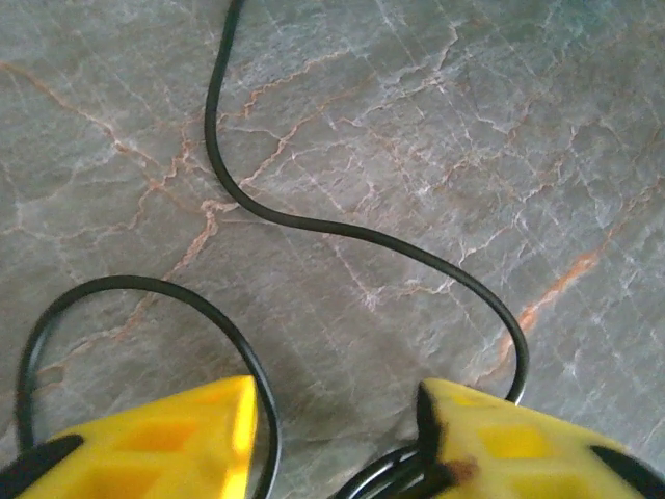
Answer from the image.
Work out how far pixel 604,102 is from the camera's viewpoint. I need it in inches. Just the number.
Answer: 6
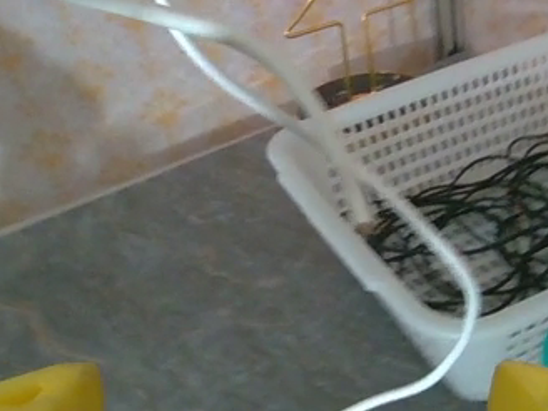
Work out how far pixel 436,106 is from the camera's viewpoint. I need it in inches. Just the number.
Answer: 22
